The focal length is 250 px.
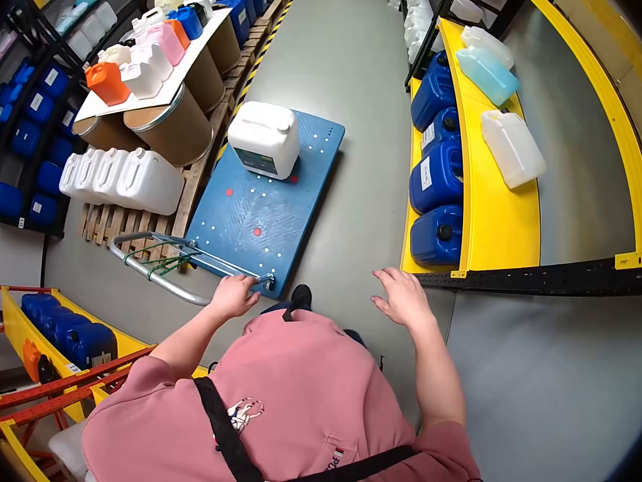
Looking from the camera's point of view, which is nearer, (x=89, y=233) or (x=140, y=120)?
(x=140, y=120)

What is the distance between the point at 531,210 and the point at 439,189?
1.444 feet

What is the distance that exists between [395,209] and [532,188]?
0.955 meters

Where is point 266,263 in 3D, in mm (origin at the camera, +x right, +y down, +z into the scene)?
(-288, 120, 1285)

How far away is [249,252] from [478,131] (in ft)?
4.007

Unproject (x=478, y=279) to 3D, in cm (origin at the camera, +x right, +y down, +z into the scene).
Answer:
(44.2, 11.0, 58.5)

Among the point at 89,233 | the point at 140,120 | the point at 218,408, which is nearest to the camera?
the point at 218,408

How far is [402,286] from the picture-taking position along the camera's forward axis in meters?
0.464

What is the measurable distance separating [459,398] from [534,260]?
68.7 cm

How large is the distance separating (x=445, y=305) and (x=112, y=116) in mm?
2429

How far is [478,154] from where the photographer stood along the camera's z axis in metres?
0.708

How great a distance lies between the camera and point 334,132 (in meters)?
1.409

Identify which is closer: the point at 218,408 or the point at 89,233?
the point at 218,408

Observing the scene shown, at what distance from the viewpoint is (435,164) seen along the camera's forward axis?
97.8cm

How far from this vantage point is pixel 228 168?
135.4 cm

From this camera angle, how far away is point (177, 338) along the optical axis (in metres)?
0.380

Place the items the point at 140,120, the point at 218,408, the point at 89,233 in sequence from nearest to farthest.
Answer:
the point at 218,408, the point at 140,120, the point at 89,233

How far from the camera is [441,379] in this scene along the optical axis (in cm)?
34.7

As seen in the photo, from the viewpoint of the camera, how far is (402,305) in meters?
0.440

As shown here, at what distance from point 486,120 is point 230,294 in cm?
97.7

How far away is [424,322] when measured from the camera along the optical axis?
16.13 inches

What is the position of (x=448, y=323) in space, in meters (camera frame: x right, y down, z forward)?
(0.855, 0.558, 1.437)
